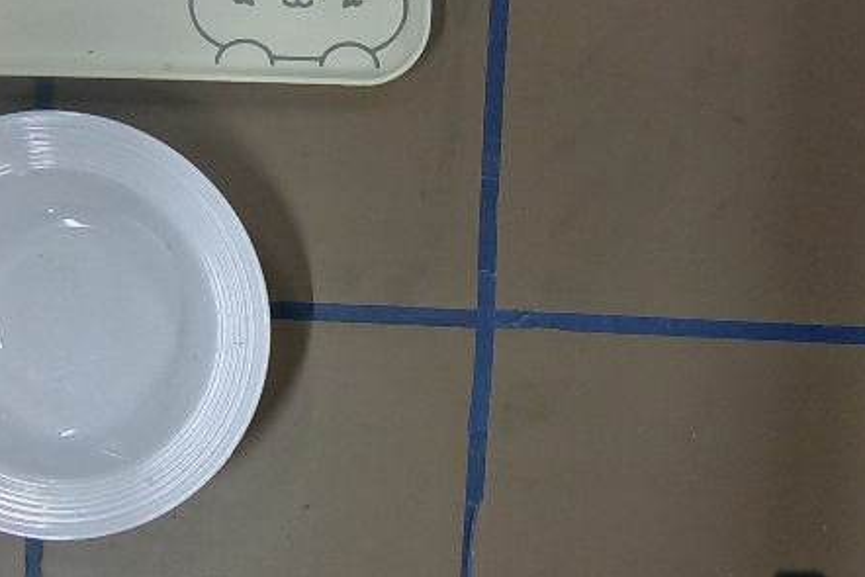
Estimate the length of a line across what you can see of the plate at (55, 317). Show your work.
Physical span ≈ 22.3 cm
Opposite edges: (54, 112), (54, 538)
Span in the image = 538 - 112 = 426 px
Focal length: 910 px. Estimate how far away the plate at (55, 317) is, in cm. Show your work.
Depth = focal length * physical span / span in the image = 910 * 22.3 / 426 = 47.6 cm
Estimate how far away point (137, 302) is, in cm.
49.5
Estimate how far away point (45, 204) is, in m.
0.481
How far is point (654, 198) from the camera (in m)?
0.494
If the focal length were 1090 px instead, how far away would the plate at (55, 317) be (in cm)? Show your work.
Depth = focal length * physical span / span in the image = 1090 * 22.3 / 426 = 57.1 cm
